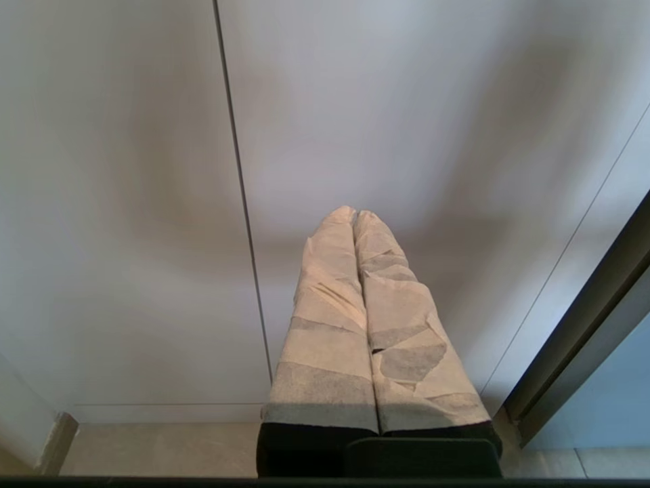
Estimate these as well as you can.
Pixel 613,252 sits 68 cm from the camera.
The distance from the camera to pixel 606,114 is 49 cm.
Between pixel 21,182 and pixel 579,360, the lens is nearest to pixel 21,182.
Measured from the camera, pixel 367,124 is 48 cm away.
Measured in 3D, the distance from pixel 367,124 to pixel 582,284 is 47 cm.
